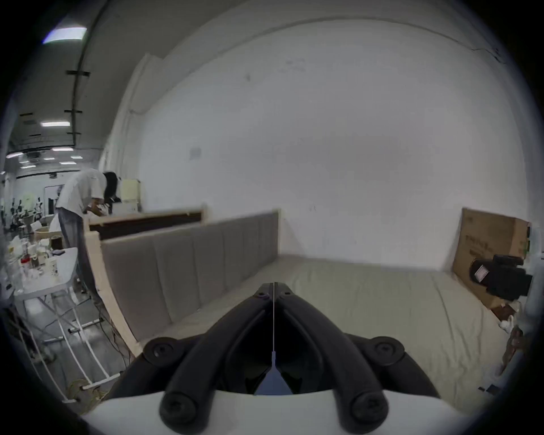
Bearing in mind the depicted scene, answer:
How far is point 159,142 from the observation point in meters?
2.160

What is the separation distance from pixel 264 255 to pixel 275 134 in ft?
3.216

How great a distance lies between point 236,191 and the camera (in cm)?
147.7

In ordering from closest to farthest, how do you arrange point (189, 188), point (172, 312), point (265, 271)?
1. point (172, 312)
2. point (265, 271)
3. point (189, 188)

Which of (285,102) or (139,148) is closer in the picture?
(285,102)

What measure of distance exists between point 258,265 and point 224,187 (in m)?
0.902

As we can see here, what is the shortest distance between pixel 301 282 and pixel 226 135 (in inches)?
59.30

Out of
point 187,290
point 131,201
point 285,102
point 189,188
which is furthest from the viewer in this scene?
point 131,201

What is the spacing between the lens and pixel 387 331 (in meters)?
0.398

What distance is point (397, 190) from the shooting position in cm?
89.2

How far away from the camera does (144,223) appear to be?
104.5 cm

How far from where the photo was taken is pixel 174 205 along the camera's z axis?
2.002 m

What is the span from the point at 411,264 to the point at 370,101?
1.267 metres

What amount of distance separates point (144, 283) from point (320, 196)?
1.149 meters

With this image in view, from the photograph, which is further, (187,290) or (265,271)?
(265,271)

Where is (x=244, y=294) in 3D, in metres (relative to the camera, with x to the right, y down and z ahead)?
(-0.136, 0.369, 0.721)

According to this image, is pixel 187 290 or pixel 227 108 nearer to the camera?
pixel 187 290

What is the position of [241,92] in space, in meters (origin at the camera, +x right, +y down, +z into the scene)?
(-0.323, -1.338, 1.354)

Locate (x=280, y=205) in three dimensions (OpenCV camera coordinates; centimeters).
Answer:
(6.8, -10.6, 130.0)

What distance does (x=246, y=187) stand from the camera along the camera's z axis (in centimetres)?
142.1

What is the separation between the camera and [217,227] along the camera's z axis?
26.47 inches

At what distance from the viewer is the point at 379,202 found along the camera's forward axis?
966 mm

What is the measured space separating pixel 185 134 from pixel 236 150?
101.7 centimetres
